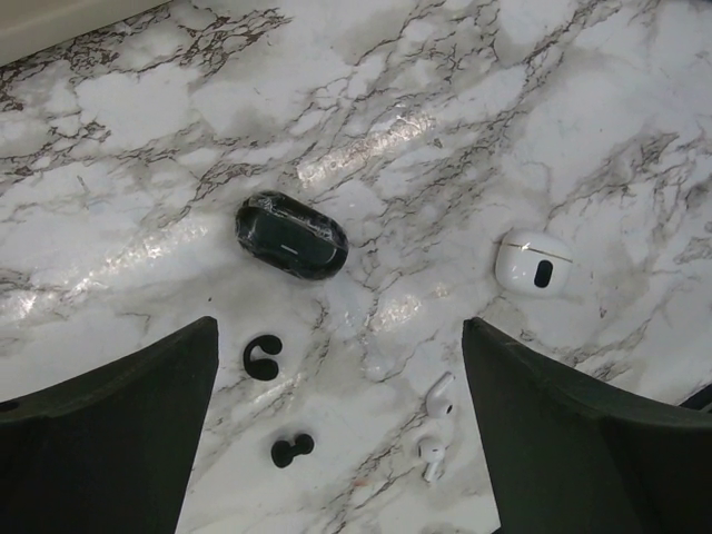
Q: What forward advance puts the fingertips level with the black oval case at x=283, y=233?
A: 3.5 inches
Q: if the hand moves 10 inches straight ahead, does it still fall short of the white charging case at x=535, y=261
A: No
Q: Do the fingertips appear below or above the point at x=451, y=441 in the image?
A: Above
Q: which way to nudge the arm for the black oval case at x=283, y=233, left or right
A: Left
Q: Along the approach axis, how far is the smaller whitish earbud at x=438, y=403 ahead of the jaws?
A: 1.5 inches
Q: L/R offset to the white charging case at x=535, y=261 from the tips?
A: Right 4.8 inches
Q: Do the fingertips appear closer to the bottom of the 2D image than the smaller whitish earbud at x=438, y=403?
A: No
